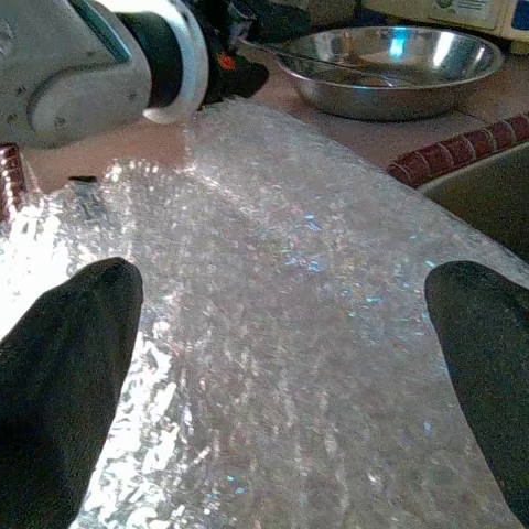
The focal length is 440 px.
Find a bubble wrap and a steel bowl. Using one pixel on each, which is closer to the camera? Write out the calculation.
Bubble wrap: at (288, 401), depth ≈ 11.6 cm
Steel bowl: at (434, 66), depth ≈ 35.7 cm
Comparison: 11.6 < 35.7
Closer to the camera: bubble wrap
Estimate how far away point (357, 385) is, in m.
0.115
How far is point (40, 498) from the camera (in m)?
0.061
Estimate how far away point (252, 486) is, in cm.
10.1
